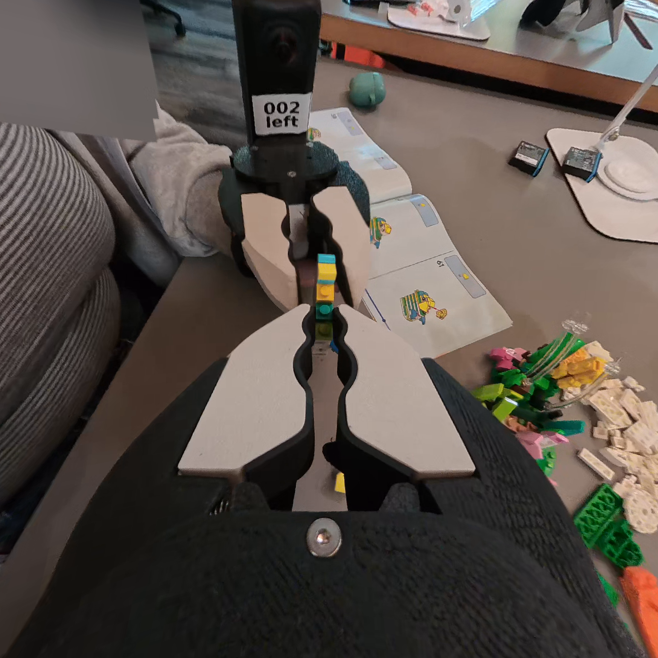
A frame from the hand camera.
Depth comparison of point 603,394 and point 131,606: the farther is point 603,394.
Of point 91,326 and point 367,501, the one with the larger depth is point 91,326.
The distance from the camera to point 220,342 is 26.0 centimetres.
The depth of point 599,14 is 50.6 centimetres.
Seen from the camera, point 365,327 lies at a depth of 11.0 centimetres.
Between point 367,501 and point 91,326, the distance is 26.1 centimetres.
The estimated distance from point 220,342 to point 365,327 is 18.4 centimetres.
